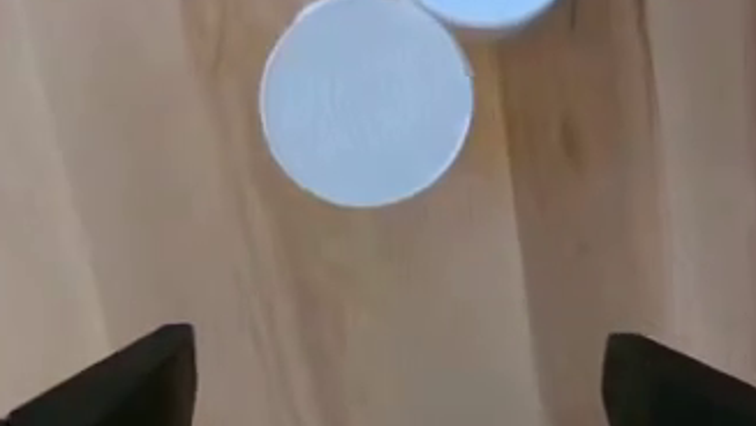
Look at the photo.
Prompt: How wide is the white cap at pixel <368, 84>, for grasping purposes (centimeters)?
Response: Roughly 4.4 centimetres.

